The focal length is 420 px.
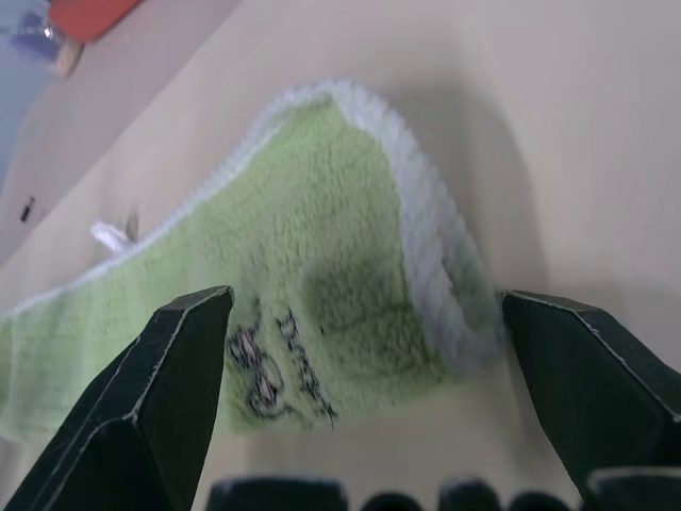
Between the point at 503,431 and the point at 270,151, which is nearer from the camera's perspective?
the point at 503,431

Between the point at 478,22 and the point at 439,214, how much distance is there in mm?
79

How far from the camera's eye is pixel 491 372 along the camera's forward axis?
9.5 cm

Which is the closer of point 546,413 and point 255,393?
point 546,413

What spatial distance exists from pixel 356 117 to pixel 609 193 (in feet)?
0.20

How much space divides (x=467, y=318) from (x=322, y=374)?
39mm

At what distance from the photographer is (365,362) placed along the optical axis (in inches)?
3.76

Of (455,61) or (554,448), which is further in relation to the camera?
(455,61)

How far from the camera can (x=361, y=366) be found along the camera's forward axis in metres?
0.10

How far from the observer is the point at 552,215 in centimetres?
10.2

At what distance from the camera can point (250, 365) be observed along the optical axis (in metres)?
0.12

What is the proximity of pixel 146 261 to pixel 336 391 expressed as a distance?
11.9 cm

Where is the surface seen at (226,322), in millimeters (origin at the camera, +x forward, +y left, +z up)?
(92, 24, -15)

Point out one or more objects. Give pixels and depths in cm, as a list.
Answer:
- small dark embroidered logo (279,361): 11.8 cm
- towel (319,319): 10.3 cm

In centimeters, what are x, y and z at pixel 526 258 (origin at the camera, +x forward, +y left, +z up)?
(10.2, -4.6, -0.1)

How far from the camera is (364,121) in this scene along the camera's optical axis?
10.2cm

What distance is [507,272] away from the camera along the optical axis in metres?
0.10

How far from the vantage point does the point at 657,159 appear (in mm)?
94
